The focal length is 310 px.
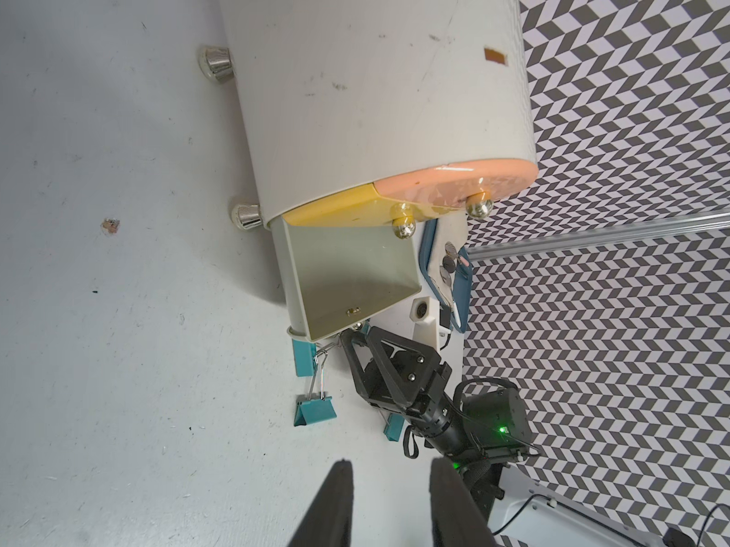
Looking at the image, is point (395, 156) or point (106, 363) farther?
point (106, 363)

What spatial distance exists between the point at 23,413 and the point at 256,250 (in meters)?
0.196

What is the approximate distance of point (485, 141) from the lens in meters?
0.186

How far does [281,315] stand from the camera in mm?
349

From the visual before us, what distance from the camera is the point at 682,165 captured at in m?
0.592

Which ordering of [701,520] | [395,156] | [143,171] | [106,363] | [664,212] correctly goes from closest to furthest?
[395,156] < [106,363] < [143,171] < [701,520] < [664,212]

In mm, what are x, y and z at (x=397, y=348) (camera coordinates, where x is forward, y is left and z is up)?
(346, -38, -81)

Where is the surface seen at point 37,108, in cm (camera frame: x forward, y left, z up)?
(20.3, 20.6, 9.6)

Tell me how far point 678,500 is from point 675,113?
70.3 cm

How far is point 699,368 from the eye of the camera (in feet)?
2.074

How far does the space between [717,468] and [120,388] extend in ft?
3.233

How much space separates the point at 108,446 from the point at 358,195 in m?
0.237

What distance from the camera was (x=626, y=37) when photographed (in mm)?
433

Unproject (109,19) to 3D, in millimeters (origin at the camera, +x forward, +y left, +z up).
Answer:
(240, 189, 175)

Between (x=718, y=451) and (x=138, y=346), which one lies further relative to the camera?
(x=718, y=451)

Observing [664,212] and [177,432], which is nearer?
[177,432]

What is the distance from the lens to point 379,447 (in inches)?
19.04

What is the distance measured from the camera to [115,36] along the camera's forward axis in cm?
24.2

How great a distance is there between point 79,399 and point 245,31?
0.261m

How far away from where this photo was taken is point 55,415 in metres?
0.192

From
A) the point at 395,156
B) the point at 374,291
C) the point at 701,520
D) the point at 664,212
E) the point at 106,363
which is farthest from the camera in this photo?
the point at 664,212

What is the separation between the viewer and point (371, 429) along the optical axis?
47.3 centimetres

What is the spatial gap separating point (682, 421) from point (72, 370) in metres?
0.990
